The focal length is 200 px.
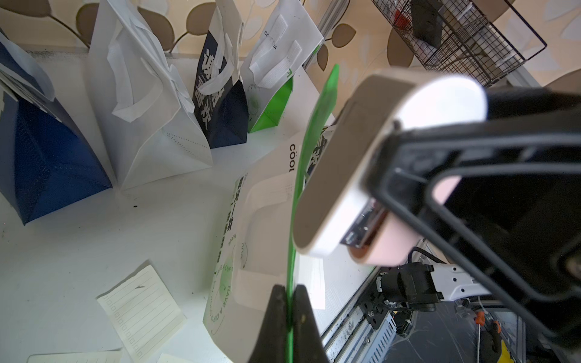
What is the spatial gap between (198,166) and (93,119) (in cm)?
19.3

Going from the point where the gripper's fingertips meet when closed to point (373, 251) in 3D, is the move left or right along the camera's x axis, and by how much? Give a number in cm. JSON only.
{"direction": "right", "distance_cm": 3.0}

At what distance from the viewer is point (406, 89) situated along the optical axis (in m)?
0.049

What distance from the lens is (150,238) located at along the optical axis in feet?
1.099

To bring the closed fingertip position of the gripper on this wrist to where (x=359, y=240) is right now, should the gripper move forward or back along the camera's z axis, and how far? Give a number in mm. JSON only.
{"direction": "back", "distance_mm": 21}

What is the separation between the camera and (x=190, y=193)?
39.6 centimetres

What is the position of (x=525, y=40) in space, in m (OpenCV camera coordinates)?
(0.517, -0.289, 0.445)

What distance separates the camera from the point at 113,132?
12.60 inches

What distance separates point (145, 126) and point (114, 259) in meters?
0.194

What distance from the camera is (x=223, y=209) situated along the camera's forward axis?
41.4 centimetres

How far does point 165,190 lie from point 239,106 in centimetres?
20.0

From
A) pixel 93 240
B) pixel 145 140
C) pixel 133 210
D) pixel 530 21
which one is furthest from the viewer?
pixel 530 21

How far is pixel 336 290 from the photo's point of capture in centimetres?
46.1

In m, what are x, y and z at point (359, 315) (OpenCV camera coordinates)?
(0.158, 0.287, 0.460)

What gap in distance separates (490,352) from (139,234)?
0.941m

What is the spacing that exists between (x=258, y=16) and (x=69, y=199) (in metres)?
0.605

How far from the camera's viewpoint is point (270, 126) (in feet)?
1.862

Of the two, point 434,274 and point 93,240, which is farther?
point 434,274

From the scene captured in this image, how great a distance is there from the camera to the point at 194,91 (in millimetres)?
438

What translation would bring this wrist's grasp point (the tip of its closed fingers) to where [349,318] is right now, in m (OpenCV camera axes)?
(0.132, 0.235, 0.356)

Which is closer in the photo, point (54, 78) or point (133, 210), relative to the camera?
point (133, 210)

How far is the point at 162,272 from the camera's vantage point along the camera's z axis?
32.4 centimetres

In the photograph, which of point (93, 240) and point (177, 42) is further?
point (177, 42)

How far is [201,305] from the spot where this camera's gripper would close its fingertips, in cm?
30.9

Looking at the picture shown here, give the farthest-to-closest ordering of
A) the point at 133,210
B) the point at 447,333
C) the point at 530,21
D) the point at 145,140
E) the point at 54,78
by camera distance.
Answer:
the point at 447,333 > the point at 530,21 > the point at 54,78 > the point at 133,210 > the point at 145,140

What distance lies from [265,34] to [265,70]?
66mm

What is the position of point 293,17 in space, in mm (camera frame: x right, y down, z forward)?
(7, -294, 389)
